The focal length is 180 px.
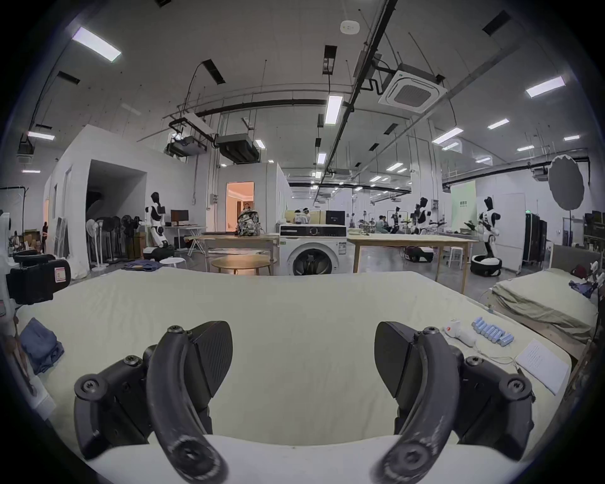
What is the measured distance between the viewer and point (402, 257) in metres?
4.56

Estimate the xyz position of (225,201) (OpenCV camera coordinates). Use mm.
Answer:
(-2971, -1553, 6398)

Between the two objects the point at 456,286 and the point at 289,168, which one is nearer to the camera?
the point at 456,286

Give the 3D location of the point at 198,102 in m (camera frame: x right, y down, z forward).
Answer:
(-3.288, -4.409, 3.896)

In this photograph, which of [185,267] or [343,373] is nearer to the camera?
[343,373]

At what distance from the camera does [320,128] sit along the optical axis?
692.3 cm

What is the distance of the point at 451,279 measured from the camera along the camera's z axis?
2.40m

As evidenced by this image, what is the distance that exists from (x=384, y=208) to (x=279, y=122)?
240.71 inches

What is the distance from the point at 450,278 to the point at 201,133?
7.13m

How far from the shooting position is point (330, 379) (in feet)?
0.99

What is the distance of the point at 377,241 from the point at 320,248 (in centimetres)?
53.0

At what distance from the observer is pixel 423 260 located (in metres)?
3.64

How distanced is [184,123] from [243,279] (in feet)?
19.43

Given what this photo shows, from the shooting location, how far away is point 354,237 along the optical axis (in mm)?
1631

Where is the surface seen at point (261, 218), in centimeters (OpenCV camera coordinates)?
(-151.2, -86.2, 648.7)

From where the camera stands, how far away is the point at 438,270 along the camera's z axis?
223.0 cm

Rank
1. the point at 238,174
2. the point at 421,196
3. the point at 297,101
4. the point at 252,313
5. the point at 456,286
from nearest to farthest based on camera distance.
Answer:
the point at 252,313 → the point at 456,286 → the point at 297,101 → the point at 421,196 → the point at 238,174

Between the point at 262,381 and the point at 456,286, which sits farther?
the point at 456,286

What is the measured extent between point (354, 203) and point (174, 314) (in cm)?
825.2

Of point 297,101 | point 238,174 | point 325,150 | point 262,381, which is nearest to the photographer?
point 262,381

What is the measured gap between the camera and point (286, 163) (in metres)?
8.49

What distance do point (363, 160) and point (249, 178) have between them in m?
5.88

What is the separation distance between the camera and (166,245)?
3.18m
